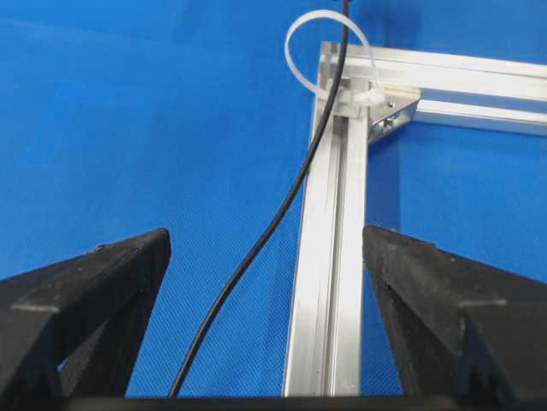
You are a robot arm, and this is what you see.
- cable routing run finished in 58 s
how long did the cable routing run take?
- 58 s
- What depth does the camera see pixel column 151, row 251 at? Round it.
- Roughly 14 centimeters.
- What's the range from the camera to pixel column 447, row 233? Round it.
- Roughly 28 centimeters.
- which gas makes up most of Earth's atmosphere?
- Nitrogen
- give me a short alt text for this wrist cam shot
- Gripper above metal frame and cable
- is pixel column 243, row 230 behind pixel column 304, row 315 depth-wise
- Yes.
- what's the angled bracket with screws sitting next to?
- It's in the inner corner next to where the two metal rails meet.
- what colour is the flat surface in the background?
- The background surface is blue.
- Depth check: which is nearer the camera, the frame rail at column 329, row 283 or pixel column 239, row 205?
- The frame rail at column 329, row 283.
